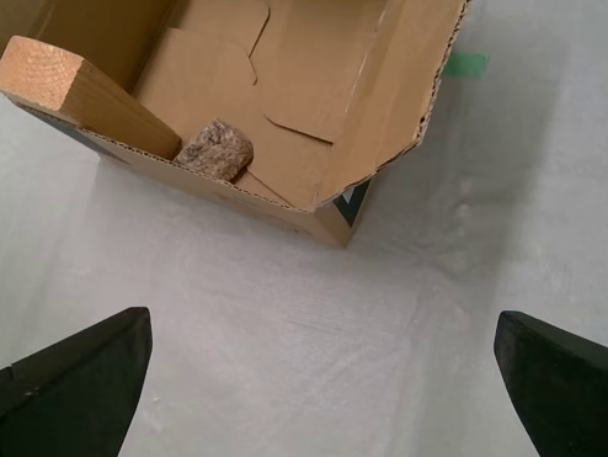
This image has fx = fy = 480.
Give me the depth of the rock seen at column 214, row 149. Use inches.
approximately 13.4 in
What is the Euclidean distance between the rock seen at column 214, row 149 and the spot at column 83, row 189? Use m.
approximately 0.138 m
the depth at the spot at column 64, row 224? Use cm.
approximately 39.0 cm
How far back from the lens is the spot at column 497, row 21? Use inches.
approximately 13.8 in
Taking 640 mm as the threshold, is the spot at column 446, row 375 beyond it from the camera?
no
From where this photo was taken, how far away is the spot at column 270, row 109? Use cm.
approximately 36.6 cm
